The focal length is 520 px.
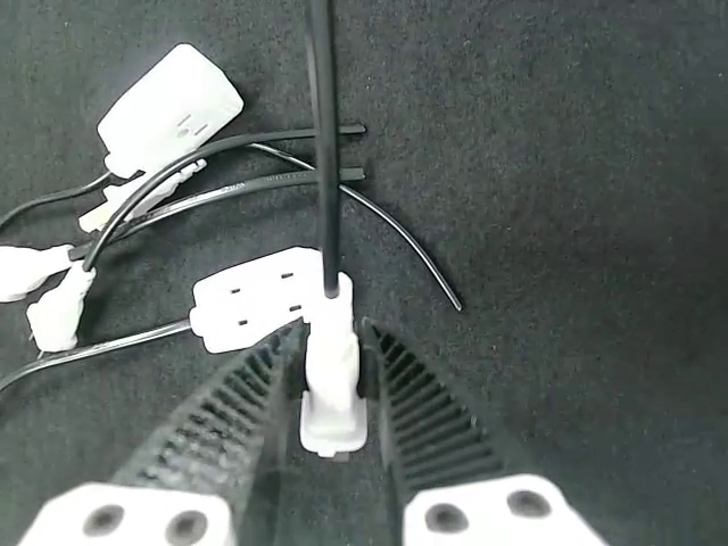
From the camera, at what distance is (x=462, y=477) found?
84 millimetres

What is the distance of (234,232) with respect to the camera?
207 mm

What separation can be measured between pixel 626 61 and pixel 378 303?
0.391ft

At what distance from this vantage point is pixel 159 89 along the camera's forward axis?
0.186 m

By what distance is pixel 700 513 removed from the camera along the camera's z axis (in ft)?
0.549

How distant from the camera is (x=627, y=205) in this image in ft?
0.574

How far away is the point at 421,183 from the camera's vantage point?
19.1 cm

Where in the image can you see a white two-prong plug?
(331, 388)

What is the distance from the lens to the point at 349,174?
0.629 feet

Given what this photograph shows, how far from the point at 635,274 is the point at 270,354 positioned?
0.128 meters

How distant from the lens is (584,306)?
177 mm

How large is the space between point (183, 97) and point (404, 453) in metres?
0.148

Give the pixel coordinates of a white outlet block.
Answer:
(267, 296)

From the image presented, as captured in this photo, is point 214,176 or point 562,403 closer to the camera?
point 562,403

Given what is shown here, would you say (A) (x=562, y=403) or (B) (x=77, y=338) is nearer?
(A) (x=562, y=403)

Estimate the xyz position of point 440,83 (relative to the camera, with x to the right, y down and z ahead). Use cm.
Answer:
(3.0, -6.7, 19.0)

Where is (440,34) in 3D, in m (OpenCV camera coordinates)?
(0.030, -0.085, 0.191)

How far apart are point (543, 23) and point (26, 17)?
22.4 centimetres

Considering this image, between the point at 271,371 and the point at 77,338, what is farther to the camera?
the point at 77,338
